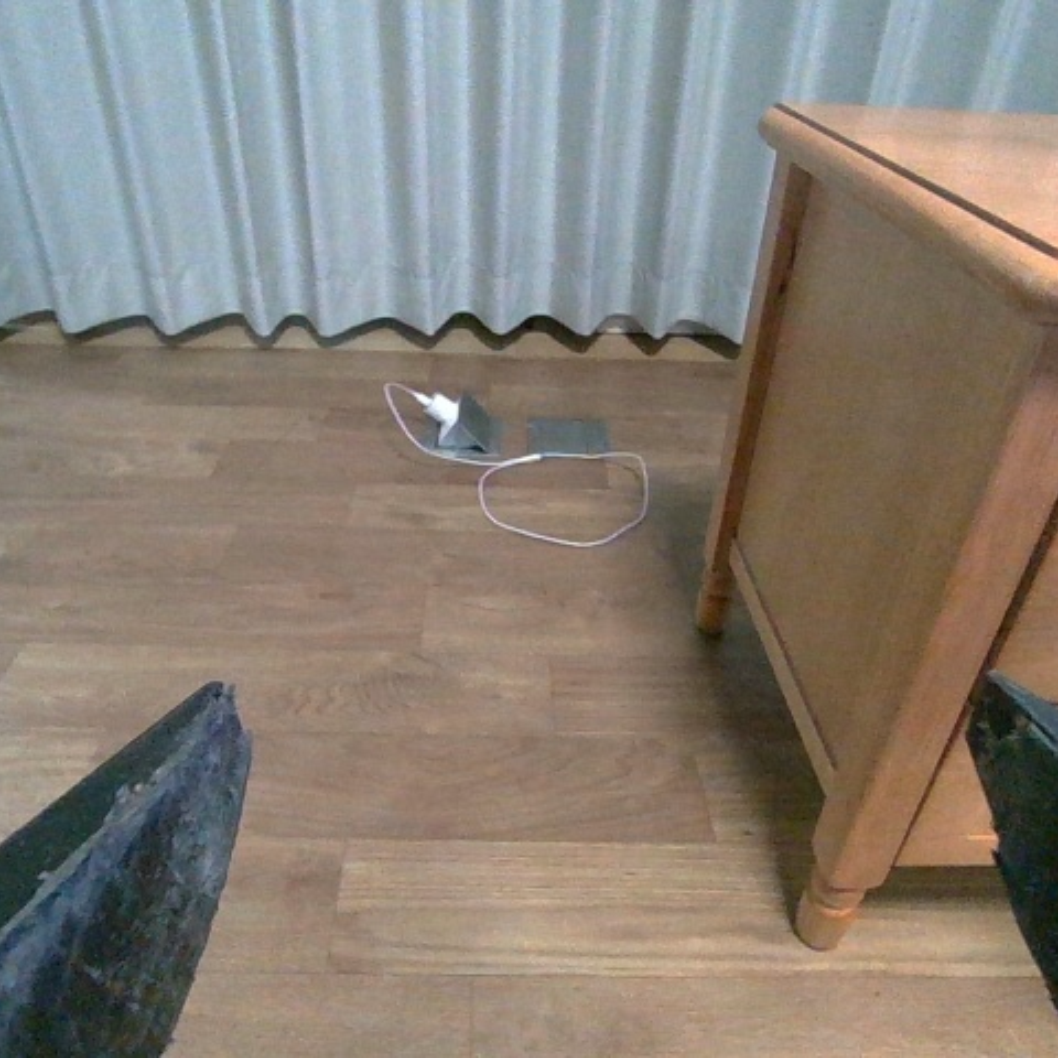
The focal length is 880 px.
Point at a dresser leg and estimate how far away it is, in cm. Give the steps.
Location: (827, 909)
Edge pixels: (801, 902), (851, 925)
Apparent size = √((851 − 801)² + (925 − 902)²) = 55 px
True size ≈ 3.7 cm
Depth = focal length × true size / apparent size = 880 × 3.7 / 55 = 59.2 cm
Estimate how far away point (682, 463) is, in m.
1.295
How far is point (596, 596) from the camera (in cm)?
101.9
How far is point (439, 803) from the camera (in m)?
0.762
